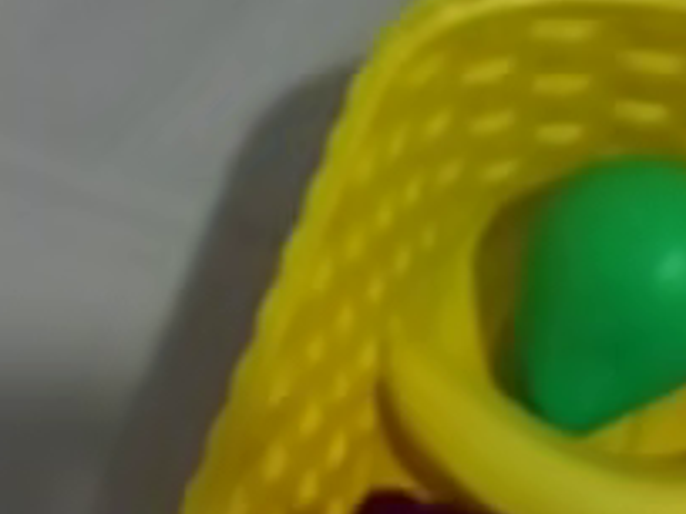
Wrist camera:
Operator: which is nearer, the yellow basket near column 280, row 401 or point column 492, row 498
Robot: Looks like the yellow basket near column 280, row 401.
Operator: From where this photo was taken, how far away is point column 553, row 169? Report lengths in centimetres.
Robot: That's 38.8cm.
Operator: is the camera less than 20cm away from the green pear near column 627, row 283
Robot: no
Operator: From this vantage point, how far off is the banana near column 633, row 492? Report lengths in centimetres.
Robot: Somewhere near 35.5cm.
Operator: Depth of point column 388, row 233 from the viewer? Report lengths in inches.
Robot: I'd estimate 14.0in.
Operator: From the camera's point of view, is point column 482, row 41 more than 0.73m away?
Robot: no
